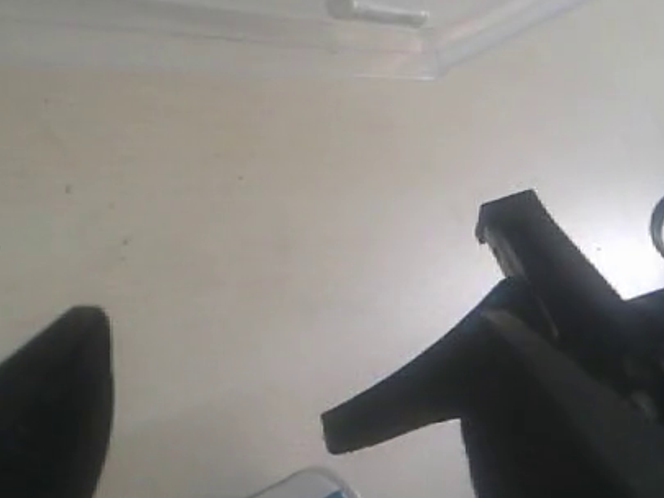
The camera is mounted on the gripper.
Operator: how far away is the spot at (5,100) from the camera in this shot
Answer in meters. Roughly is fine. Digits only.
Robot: 0.29
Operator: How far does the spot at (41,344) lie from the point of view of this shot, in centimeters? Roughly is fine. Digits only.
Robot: 10
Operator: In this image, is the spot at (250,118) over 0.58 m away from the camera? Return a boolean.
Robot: false
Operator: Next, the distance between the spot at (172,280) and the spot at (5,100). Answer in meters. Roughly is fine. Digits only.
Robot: 0.09
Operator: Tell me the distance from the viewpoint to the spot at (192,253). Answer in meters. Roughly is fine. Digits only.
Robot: 0.32
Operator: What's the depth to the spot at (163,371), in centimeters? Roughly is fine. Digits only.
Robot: 28
